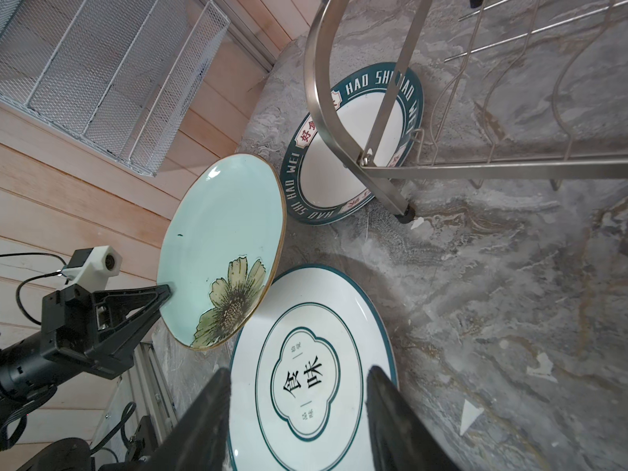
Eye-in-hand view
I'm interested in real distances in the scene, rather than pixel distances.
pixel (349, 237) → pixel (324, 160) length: 121 mm
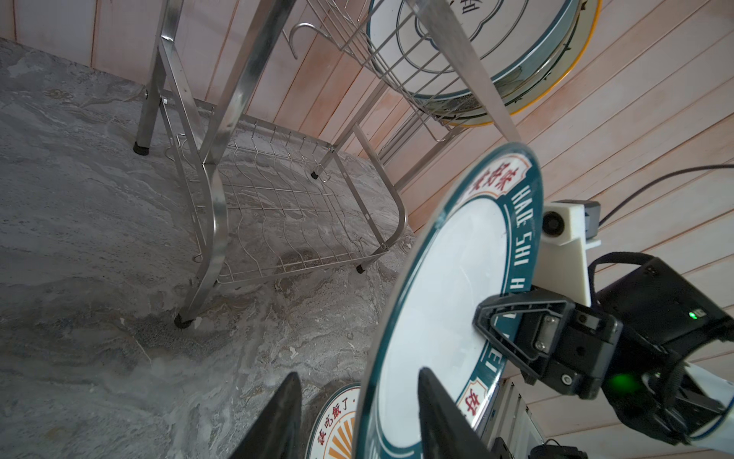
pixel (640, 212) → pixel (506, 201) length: 618 mm
